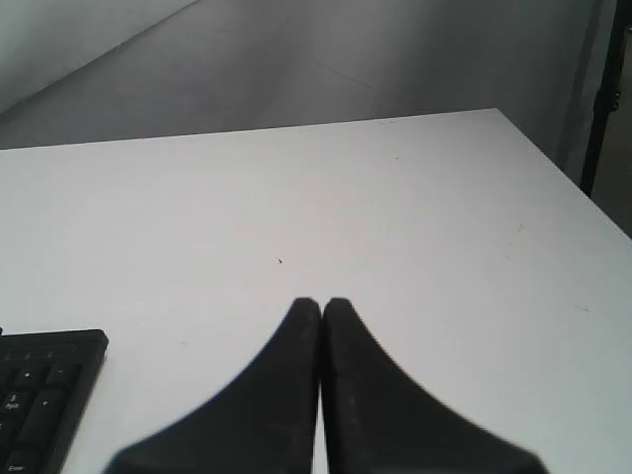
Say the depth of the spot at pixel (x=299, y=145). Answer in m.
~0.630 m

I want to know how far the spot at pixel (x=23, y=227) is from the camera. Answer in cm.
~50.3 cm

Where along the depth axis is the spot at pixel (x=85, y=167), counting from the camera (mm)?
~609 mm

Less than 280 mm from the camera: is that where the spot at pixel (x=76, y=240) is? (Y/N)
N

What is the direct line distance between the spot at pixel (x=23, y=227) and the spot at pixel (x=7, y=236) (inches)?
~0.7 in

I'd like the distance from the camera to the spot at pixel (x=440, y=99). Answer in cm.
~91.6 cm

